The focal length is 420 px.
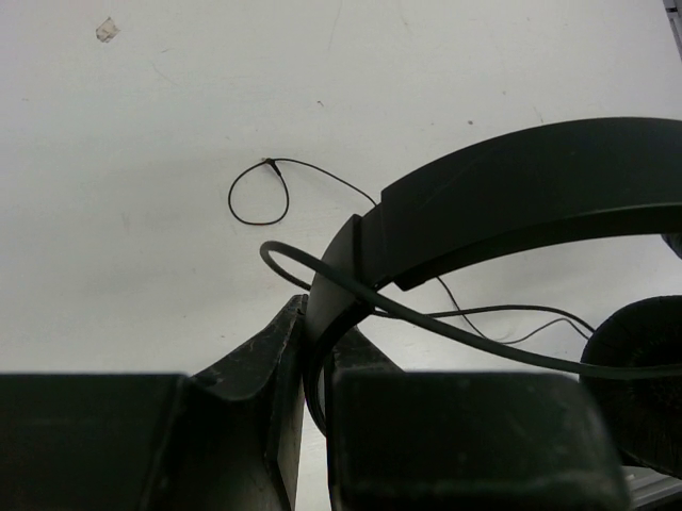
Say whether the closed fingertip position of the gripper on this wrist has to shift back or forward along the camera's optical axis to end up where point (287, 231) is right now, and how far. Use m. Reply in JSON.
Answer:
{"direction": "forward", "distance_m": 0.351}

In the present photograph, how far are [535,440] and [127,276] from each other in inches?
19.53

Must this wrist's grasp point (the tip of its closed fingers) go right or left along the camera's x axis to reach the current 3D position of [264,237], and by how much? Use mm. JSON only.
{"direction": "left", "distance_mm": 75}

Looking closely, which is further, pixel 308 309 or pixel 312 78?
pixel 312 78

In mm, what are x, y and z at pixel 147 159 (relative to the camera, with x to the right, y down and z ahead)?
(-216, -117, 483)

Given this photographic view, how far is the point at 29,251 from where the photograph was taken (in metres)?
0.45

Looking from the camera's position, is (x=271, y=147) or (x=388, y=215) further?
(x=271, y=147)

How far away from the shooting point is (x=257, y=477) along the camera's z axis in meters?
0.07

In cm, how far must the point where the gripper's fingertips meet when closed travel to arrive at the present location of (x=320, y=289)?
4.5

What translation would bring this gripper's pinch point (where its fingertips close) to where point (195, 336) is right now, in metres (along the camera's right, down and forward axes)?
(-0.149, 0.070, 0.318)

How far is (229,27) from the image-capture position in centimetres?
52.2

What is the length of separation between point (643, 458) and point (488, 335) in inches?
15.06

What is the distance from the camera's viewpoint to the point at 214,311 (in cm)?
47.4

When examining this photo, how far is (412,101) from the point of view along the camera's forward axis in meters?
0.55

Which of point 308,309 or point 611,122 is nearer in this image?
point 611,122

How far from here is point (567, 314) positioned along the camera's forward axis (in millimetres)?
552

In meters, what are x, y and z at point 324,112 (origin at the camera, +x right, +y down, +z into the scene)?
(-0.011, -0.187, 0.530)

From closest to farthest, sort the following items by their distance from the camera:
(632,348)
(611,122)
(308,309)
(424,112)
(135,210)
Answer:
(611,122) → (308,309) → (632,348) → (135,210) → (424,112)

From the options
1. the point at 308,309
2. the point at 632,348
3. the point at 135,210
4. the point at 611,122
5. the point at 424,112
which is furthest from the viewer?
the point at 424,112

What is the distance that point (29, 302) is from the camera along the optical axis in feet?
1.45

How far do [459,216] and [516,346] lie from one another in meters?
0.52

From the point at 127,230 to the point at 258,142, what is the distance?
0.18 meters

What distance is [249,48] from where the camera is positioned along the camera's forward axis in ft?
1.72

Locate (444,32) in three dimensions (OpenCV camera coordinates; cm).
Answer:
(15.6, -31.6, 57.7)

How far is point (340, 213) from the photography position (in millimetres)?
516

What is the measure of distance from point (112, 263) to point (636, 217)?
19.46 inches

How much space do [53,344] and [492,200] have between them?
1.649 feet
